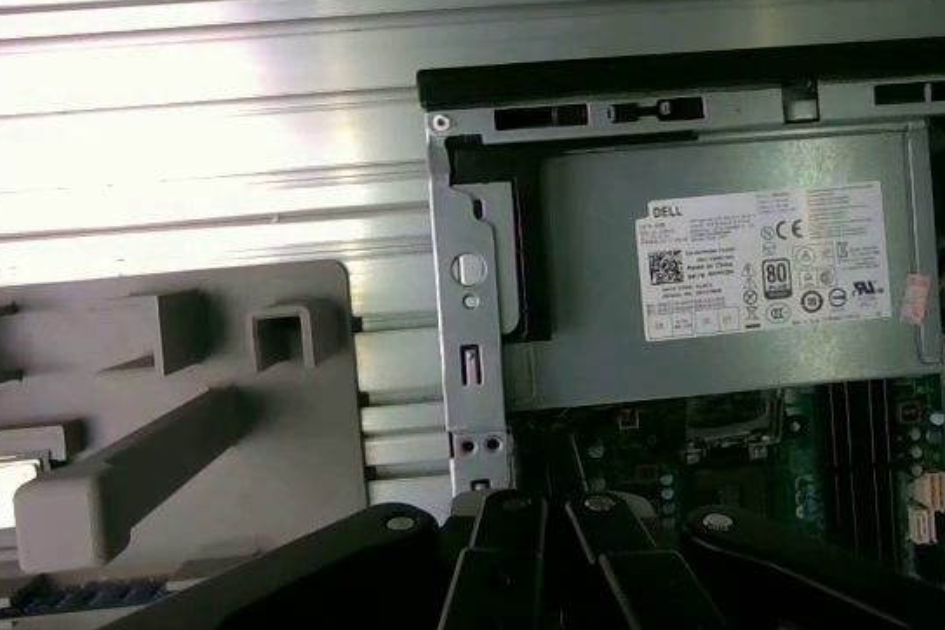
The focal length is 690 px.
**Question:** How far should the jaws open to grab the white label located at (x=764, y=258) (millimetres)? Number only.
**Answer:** 42

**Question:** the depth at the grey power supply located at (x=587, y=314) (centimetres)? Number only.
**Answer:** 20.9

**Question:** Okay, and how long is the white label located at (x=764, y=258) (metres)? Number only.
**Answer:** 0.077

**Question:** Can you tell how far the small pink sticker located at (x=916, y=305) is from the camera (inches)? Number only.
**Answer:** 8.4

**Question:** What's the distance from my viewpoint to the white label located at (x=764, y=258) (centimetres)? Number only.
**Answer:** 21.1

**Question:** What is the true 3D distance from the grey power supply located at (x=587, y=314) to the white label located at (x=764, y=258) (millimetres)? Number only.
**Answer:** 57

